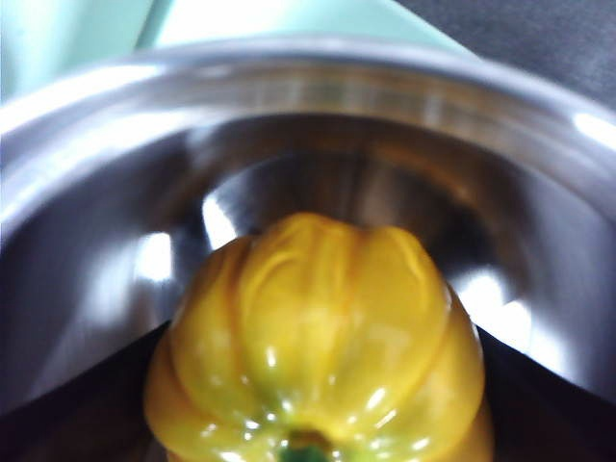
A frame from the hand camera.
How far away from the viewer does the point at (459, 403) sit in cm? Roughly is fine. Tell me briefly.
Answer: 8 centimeters, roughly.
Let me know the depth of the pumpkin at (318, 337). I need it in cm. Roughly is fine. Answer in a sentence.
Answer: It's roughly 8 centimeters from the lens.
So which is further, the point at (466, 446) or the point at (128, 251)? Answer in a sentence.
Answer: The farther one is the point at (128, 251).
